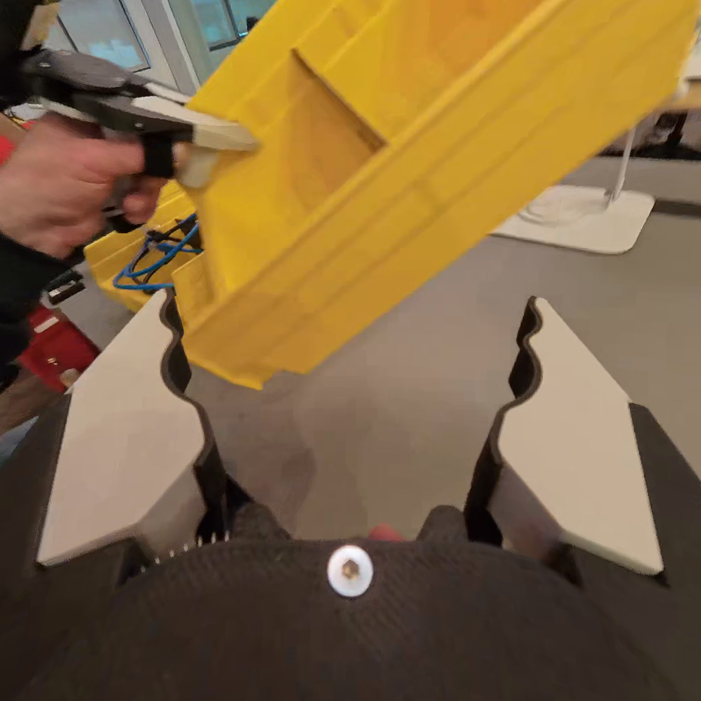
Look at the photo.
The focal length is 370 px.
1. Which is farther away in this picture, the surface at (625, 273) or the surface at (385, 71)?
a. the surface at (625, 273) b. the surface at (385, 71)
a
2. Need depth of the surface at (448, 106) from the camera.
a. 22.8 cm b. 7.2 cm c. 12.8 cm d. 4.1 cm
c
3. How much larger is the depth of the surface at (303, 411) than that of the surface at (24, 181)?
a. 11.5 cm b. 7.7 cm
a
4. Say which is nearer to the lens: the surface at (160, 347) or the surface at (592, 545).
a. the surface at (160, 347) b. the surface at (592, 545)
b
